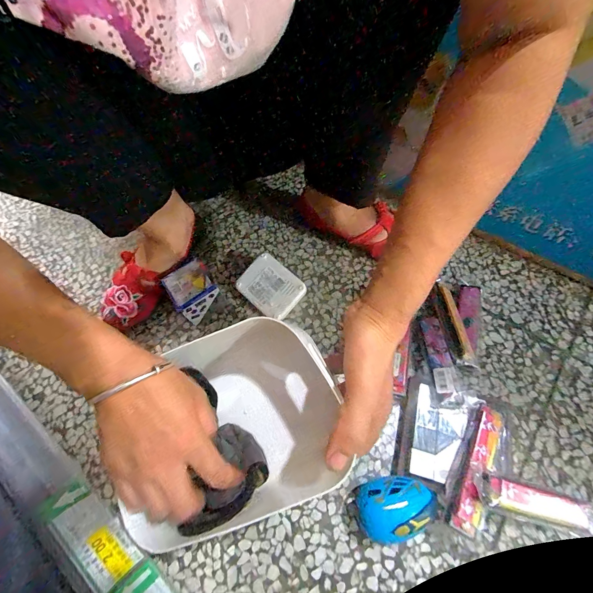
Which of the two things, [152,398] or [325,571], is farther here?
[325,571]

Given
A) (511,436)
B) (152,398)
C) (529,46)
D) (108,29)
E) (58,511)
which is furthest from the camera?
(511,436)

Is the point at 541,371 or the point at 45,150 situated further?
the point at 541,371

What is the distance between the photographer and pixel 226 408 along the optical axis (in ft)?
1.00

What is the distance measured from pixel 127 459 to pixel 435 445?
30.8 centimetres

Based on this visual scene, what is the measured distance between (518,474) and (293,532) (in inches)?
10.27

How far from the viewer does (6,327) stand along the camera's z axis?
9.51 inches

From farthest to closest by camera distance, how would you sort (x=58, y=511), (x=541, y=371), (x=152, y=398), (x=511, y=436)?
1. (x=541, y=371)
2. (x=511, y=436)
3. (x=58, y=511)
4. (x=152, y=398)

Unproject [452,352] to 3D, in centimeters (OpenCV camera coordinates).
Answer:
(19.4, 6.9, 38.4)

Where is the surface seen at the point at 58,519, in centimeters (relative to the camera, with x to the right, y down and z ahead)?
(-20.3, 19.0, 26.3)

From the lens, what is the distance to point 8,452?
0.949ft

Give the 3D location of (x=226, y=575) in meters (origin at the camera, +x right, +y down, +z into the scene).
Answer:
(-0.073, 0.293, 0.324)

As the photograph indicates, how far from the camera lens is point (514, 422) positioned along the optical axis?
378 millimetres

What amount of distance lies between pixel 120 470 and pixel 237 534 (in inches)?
7.24

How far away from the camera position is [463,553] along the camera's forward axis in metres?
0.32

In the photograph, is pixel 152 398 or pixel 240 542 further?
pixel 240 542

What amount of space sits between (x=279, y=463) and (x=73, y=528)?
180mm

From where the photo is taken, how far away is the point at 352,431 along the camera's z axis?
0.21 meters

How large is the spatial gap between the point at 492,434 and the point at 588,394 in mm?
170

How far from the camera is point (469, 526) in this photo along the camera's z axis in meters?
0.30

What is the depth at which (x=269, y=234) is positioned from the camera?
545 mm

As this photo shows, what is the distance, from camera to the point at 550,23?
17.1 centimetres

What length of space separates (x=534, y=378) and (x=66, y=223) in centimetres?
81.1
